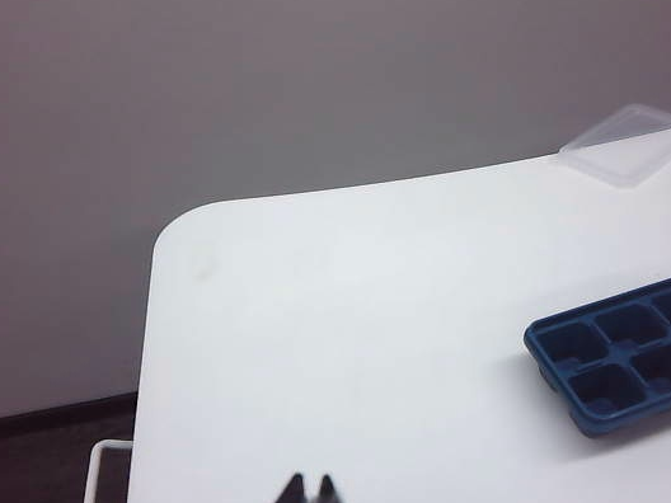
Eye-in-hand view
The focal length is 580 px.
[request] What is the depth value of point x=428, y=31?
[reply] approx. 27.5 inches
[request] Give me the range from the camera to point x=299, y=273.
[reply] approx. 16.0 inches
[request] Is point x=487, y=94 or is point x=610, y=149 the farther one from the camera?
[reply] point x=487, y=94
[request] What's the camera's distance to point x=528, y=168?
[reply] approx. 18.3 inches
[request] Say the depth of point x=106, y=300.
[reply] approx. 36.2 inches
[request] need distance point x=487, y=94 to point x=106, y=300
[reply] approx. 25.5 inches
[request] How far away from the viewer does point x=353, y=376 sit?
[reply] approx. 13.2 inches
